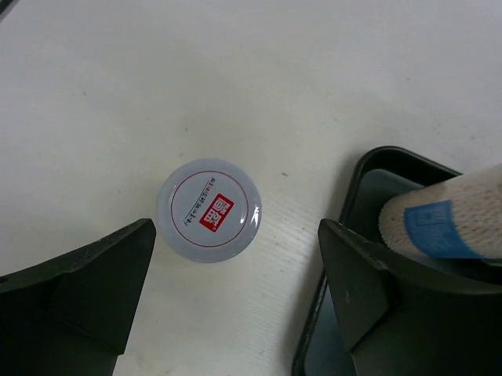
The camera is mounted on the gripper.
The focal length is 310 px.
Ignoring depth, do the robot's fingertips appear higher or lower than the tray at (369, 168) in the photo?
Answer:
lower
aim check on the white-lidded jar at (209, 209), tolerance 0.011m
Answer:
no
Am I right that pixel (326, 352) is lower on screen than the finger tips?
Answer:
yes
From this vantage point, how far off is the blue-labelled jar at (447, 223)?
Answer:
0.203m
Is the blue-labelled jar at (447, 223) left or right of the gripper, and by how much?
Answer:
right 0.140m
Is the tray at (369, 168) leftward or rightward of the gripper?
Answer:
right
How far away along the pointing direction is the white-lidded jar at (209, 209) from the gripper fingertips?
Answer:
0.023m
